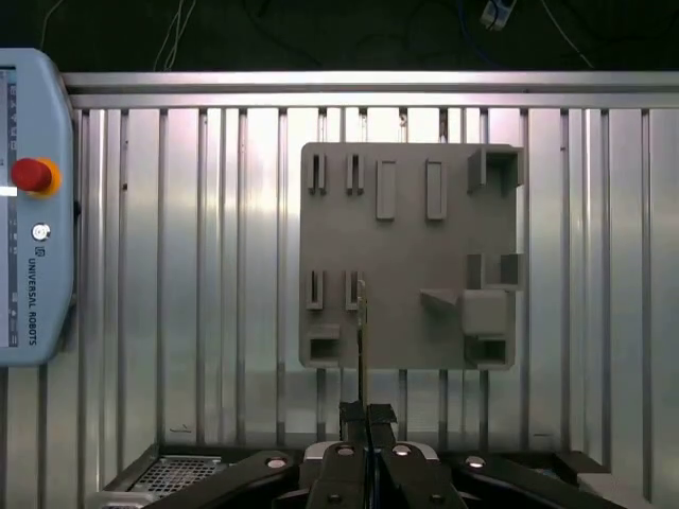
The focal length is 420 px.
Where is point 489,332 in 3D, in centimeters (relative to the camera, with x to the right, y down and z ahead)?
(9.6, 4.5, 26.5)

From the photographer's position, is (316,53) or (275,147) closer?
(275,147)

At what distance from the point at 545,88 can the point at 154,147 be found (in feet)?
1.29

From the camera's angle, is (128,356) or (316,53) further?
(316,53)

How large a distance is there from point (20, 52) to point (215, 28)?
1006 mm

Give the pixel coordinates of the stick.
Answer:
(363, 323)

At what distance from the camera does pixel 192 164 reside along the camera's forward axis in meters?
0.42

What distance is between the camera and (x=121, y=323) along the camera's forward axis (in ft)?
1.36

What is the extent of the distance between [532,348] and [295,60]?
1120 mm

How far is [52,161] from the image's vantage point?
15.12 inches

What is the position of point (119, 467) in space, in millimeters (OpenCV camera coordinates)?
(-215, 204, 410)

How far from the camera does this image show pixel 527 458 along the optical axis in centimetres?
38.8

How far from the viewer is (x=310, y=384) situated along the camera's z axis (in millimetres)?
412

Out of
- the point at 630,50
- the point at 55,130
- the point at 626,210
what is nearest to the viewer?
the point at 55,130

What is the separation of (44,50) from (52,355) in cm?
130.8

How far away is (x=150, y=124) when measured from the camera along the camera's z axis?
1.370 ft

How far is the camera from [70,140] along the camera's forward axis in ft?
1.28

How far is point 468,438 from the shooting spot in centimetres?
40.7
